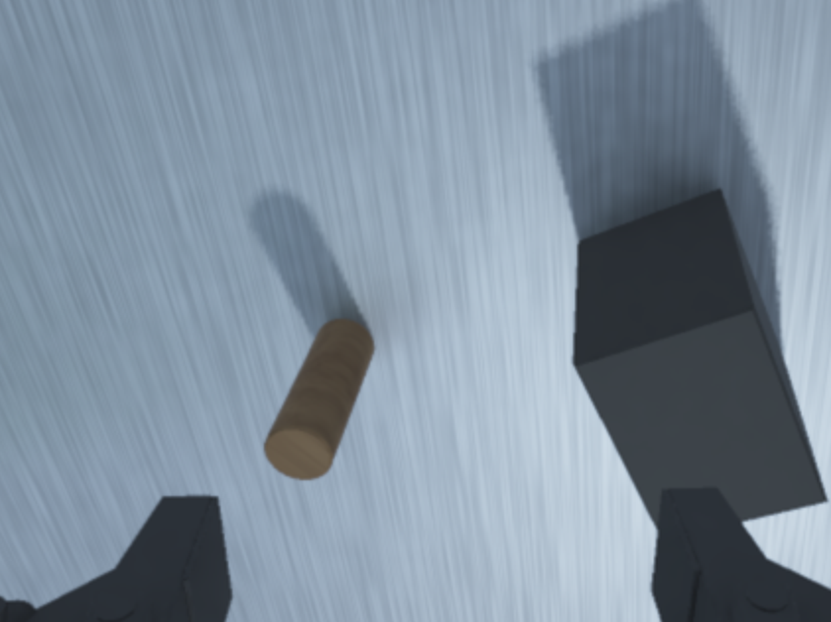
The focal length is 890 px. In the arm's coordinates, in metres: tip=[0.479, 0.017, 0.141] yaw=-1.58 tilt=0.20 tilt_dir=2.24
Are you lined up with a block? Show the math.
Block: at (690, 363)
Spot straight below the gripper: (516, 167)
Gap right in the image: about 0.045 m
Gap up in the image: about -0.019 m
Image right, in the arm's axes = (cos(yaw), sin(yaw)) = (cos(-1.58), sin(-1.58)) = (-0.009, -1.000)
Image up, in the arm's axes = (-sin(yaw), cos(yaw)) = (1.000, -0.009)
Move = gap right * image right + gap up * image up = 0.045 * (-0.009, -1.000) + (-0.019) * (1.000, -0.009) = (-0.019, -0.045) m
Goal = tip + move = (0.479, 0.017) + (-0.019, -0.045) = (0.460, -0.028) m
Distance to move = sqrt((-0.019)^2 + (-0.045)^2) = 0.049 m
Lined up (within 0.02 m)? 0.049 >= 0.02, so no
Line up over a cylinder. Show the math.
Cylinder: at (319, 402)
Spot straight below the gripper: (516, 167)
Gap right in the image: about -0.049 m
Gap up in the image: about -0.055 m
Image right, in the arm's axes = (cos(yaw), sin(yaw)) = (cos(-1.58), sin(-1.58)) = (-0.009, -1.000)
Image up, in the arm's axes = (-sin(yaw), cos(yaw)) = (1.000, -0.009)
Move = gap right * image right + gap up * image up = -0.049 * (-0.009, -1.000) + (-0.055) * (1.000, -0.009) = (-0.055, 0.049) m
Goal = tip + move = (0.479, 0.017) + (-0.055, 0.049) = (0.424, 0.066) m
Distance to move = sqrt((-0.055)^2 + 0.049^2) = 0.074 m
Lined up already (within 0.02 m)? 0.074 >= 0.02, so no
